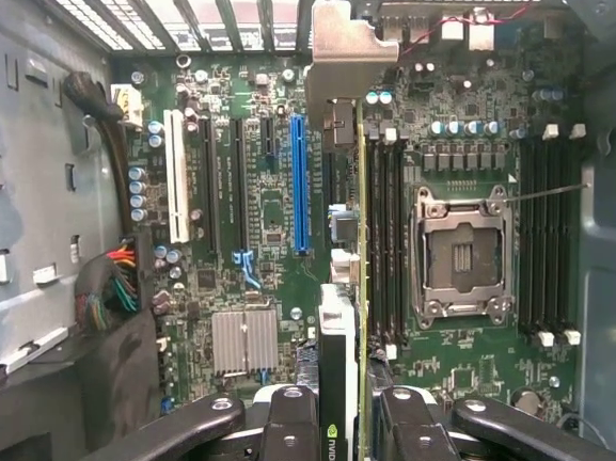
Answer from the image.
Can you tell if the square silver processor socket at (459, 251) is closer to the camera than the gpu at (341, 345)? no
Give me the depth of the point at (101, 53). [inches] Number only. 10.5
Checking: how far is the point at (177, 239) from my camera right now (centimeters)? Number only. 27.7
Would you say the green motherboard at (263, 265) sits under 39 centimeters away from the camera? yes
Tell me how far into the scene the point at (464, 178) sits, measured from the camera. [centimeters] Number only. 29.7
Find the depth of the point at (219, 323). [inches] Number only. 11.5
